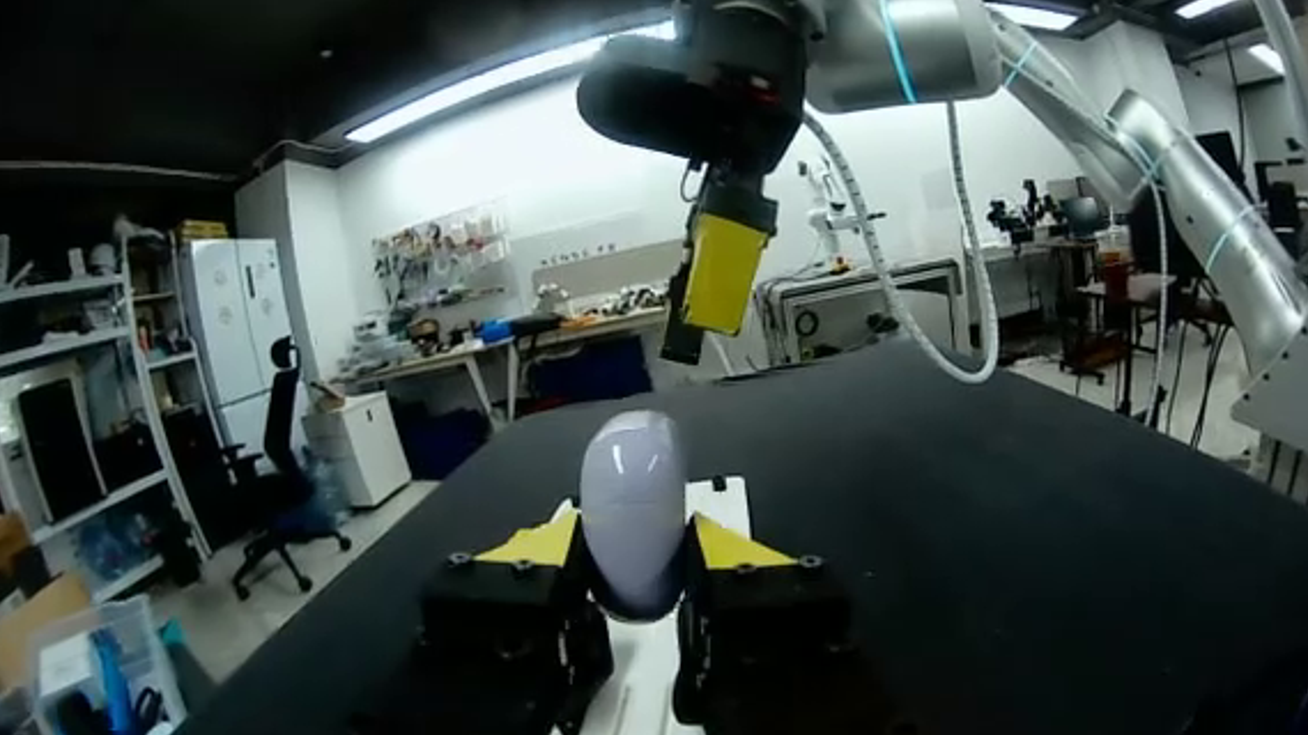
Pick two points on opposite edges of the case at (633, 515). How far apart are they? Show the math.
Physical size ≈ 2.3 cm
Edge pixels: (580, 515), (688, 515)
Size in the image = 688 - 580 = 108 px
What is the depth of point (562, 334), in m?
2.754
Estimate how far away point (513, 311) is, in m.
3.289
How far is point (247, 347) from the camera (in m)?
2.411
